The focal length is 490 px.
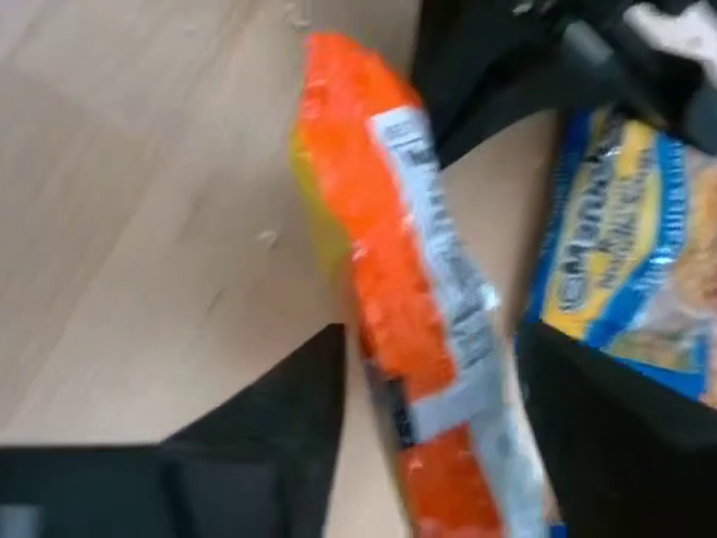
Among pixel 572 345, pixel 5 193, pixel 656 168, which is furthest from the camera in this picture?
pixel 656 168

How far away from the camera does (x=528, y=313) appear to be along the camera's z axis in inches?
9.03

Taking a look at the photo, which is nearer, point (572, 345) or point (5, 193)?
point (572, 345)

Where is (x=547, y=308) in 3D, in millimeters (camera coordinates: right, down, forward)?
(87, 18, 221)

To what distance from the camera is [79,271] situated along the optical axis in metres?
0.14

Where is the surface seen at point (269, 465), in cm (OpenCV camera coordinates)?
(-1.1, 2.5, 6.3)

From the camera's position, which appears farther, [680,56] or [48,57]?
[680,56]

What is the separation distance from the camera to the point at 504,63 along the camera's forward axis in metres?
0.16

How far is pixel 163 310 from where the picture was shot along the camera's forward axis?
156 millimetres

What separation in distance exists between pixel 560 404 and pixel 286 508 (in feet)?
0.15

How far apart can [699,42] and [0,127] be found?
0.37m

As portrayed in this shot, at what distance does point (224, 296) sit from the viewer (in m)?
0.17

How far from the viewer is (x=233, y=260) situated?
0.17 m

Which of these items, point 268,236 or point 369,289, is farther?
point 268,236

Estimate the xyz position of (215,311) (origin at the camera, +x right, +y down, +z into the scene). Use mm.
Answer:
(-47, 14, 163)

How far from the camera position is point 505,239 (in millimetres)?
226

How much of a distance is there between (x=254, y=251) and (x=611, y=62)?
0.13 metres

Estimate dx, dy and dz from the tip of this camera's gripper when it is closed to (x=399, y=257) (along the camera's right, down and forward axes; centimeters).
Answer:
(-0.6, -2.1, -0.7)

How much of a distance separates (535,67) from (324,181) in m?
0.10

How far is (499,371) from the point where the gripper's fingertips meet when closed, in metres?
0.02

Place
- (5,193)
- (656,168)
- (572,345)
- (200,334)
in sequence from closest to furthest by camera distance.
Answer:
(572,345) < (5,193) < (200,334) < (656,168)

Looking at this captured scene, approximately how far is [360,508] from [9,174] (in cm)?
16.6

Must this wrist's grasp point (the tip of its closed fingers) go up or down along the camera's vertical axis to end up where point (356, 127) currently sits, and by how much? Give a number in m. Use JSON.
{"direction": "up", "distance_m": 0.049}

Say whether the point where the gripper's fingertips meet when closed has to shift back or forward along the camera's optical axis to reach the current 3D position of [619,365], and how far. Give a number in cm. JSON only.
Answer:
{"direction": "back", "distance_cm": 3.2}

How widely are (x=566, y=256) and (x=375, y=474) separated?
12.7 centimetres

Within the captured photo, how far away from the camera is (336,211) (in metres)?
0.10

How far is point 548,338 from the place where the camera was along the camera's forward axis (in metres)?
0.09
